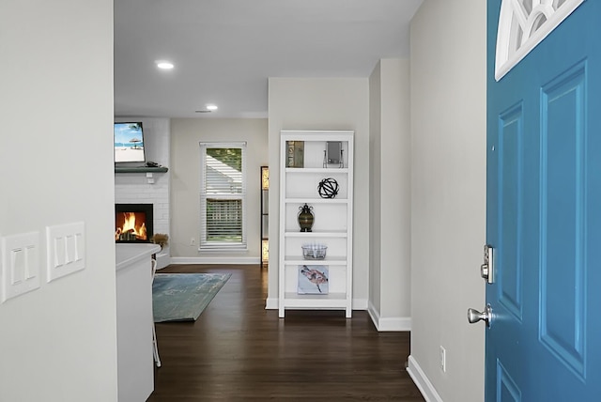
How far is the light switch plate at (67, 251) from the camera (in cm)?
112.2
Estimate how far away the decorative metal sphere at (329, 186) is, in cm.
526.2
